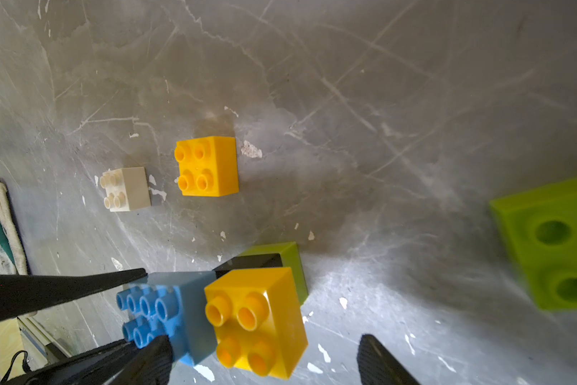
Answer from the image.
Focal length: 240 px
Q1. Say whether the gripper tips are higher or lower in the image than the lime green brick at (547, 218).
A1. Lower

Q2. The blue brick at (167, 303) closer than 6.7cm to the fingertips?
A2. Yes

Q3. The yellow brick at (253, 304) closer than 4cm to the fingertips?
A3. Yes

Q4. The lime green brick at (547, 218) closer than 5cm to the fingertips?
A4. No

